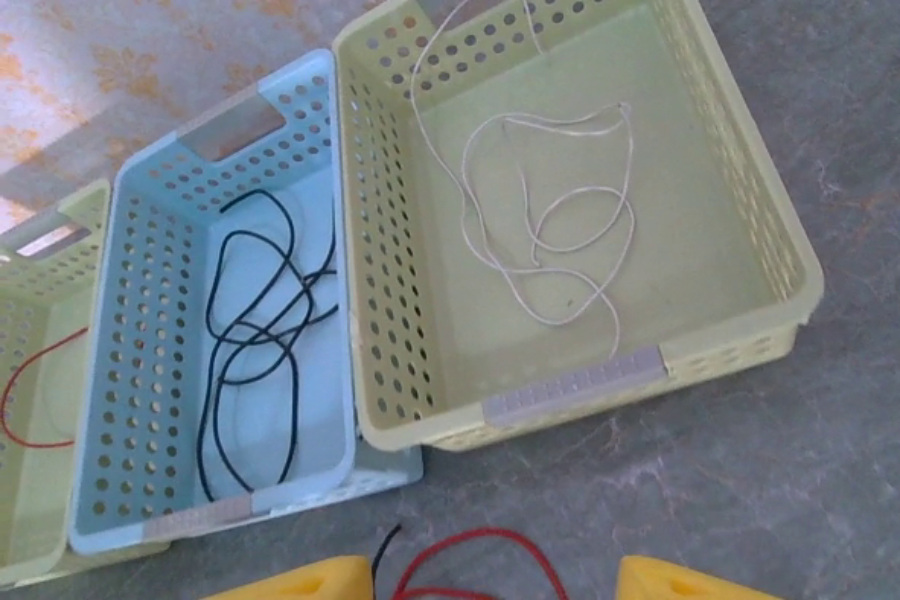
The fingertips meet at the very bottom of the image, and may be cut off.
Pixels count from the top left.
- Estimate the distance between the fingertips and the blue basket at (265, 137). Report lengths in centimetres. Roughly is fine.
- Around 44 centimetres.
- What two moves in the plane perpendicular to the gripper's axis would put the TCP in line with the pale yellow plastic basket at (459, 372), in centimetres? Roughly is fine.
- Left by 2 centimetres, then down by 9 centimetres.
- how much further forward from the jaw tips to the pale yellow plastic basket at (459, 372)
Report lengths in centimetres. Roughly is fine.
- Around 26 centimetres.
